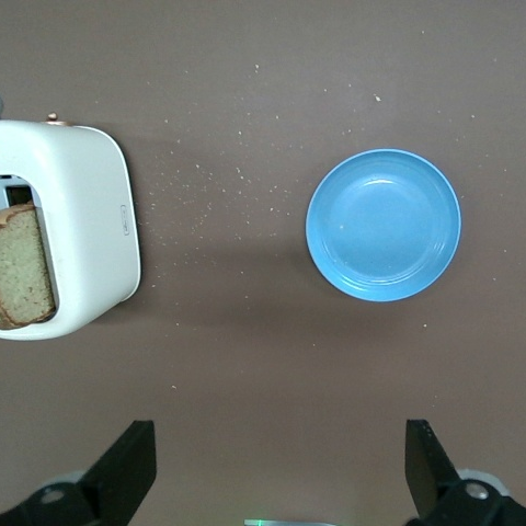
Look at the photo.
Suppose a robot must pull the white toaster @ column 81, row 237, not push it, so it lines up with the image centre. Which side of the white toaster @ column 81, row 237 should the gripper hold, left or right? right
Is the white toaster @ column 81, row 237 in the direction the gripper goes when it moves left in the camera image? yes
